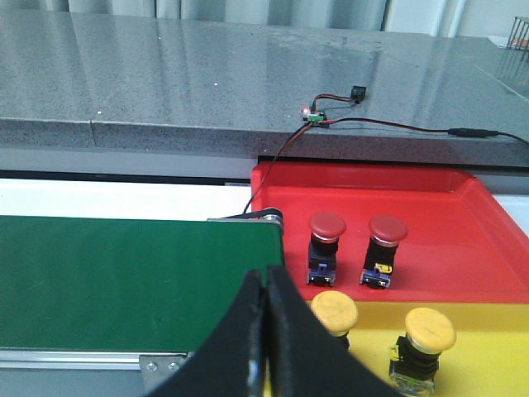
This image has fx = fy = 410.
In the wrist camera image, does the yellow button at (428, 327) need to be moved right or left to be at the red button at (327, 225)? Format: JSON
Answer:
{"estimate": "left"}
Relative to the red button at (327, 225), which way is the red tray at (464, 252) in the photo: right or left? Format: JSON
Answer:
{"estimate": "right"}
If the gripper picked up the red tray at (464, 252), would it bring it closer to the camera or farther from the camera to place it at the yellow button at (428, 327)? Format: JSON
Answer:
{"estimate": "closer"}
